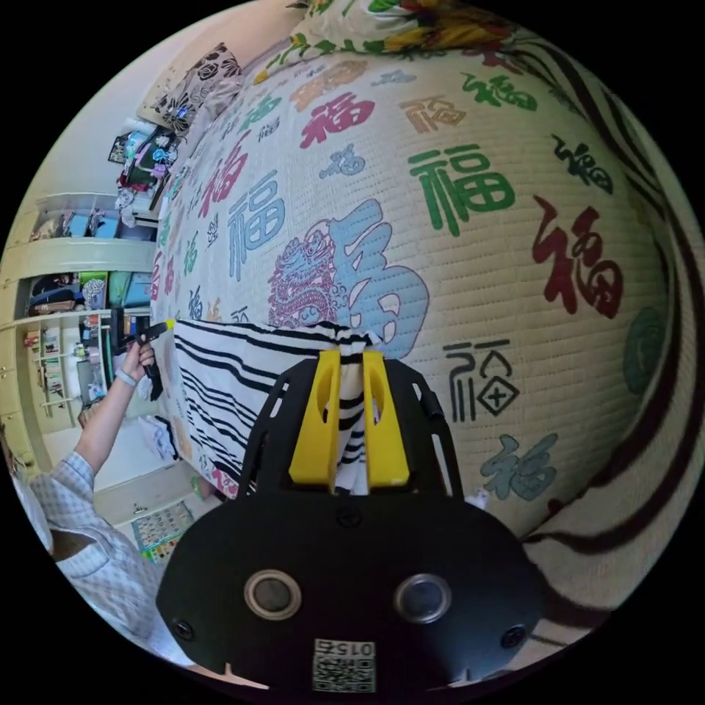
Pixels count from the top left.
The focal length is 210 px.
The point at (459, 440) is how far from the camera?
~14.5 centimetres.

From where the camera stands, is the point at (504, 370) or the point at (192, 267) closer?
The point at (504, 370).

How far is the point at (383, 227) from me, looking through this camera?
~14.9 centimetres.

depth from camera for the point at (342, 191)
~15.9 centimetres.

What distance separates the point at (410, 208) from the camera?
~13.8 centimetres.

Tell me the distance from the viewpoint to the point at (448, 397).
~14.6 centimetres.

